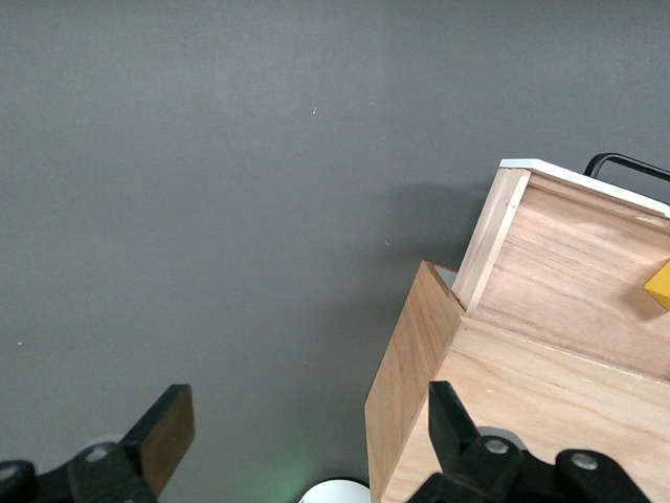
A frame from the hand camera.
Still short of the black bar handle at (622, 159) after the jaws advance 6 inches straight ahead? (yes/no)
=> yes
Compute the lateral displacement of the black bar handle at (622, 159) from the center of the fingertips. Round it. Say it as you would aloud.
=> right by twelve inches
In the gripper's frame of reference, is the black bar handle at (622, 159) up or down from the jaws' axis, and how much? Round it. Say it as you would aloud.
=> up by five inches
